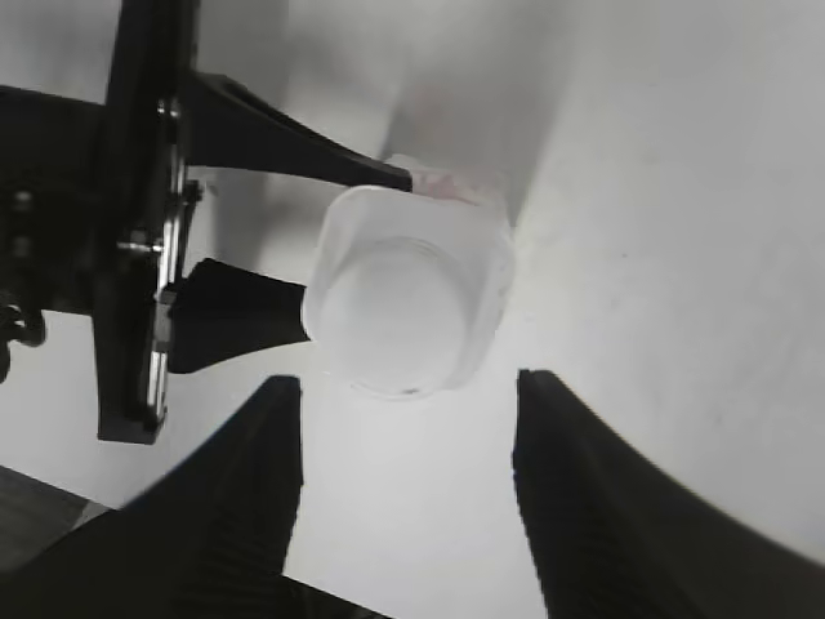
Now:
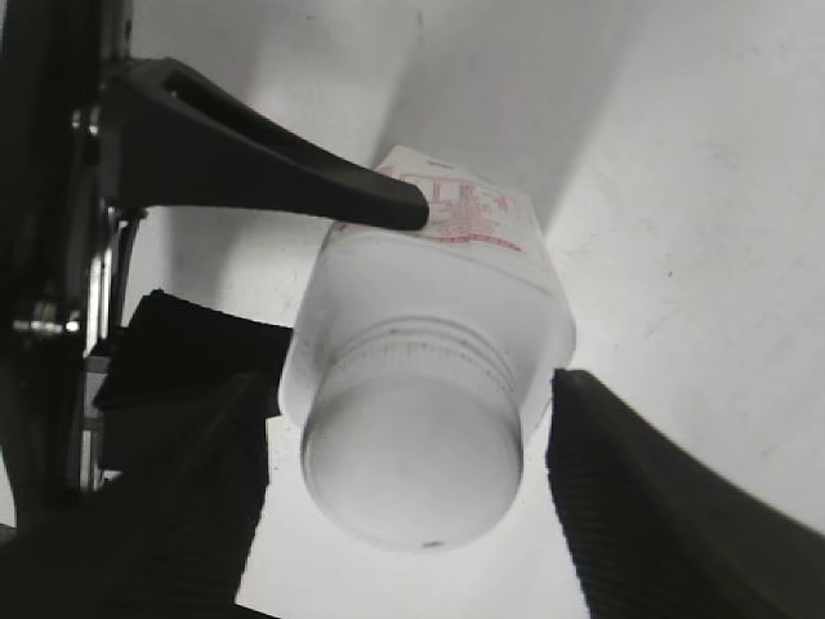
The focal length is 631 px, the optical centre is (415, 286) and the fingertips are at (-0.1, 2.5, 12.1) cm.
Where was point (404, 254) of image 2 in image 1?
[392, 198]
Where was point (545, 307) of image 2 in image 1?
[494, 235]
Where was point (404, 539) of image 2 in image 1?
[387, 386]
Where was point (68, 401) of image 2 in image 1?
[143, 327]
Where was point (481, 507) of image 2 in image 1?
[442, 358]
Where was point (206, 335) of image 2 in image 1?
[246, 286]
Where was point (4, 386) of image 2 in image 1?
[106, 295]
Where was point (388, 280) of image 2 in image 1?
[381, 215]
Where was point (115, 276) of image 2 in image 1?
[179, 238]
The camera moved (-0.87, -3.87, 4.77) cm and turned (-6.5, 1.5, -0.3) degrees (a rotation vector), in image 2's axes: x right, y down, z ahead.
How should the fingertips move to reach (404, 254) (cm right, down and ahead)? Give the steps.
In image 1: (392, 198)
Lens distortion: small
Without the rotation = (392, 198) rotated by (6.5, -1.5, 0.3) degrees = (375, 123)
Parallax in y = 123 - 254 = -131 px
Pixels from centre = 123 - 286 = -163 px
Depth = (focal length * move down - pixels from centre * move ahead) / parallax = (631 * (-3.87) - (-163) * 4.77) / (-131) = (-2441.97 - (-777.51)) / (-131) = -1664.46 / (-131) = 12.7 cm
Right of the camera = (x - centre x) * depth / focal length = (404 - 415) * 12.7 / 631 = -0.2 cm
Down from the camera = (y - centre y) * depth / focal length = (254 - 286) * 12.7 / 631 = -0.6 cm
From the fingertips = (right, down, depth) - fingertips = (-0.2, -0.6, 12.7) - (-0.1, 2.5, 12.1) = (-0.1, -3.1, 0.6) cm
Would closing now pinch that exact spot? no
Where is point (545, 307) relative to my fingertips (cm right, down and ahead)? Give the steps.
In image 1: (494, 235)
Lens distortion: small
Without the rotation = (494, 235) rotated by (6.5, -1.5, 0.3) degrees = (479, 163)
Parallax in y = 163 - 307 = -144 px
Pixels from centre = 163 - 286 = -123 px
Depth = (focal length * move down - pixels from centre * move ahead) / parallax = (631 * (-3.87) - (-123) * 4.77) / (-144) = (-2441.97 - (-586.71)) / (-144) = -1855.26 / (-144) = 12.9 cm
Right of the camera = (x - centre x) * depth / focal length = (545 - 415) * 12.9 / 631 = 2.7 cm
Down from the camera = (y - centre y) * depth / focal length = (307 - 286) * 12.9 / 631 = 0.4 cm
From the fingertips = (right, down, depth) - fingertips = (2.7, 0.4, 12.9) - (-0.1, 2.5, 12.1) = (2.8, -2.1, 0.8) cm
Would closing now pinch that exact spot? maybe
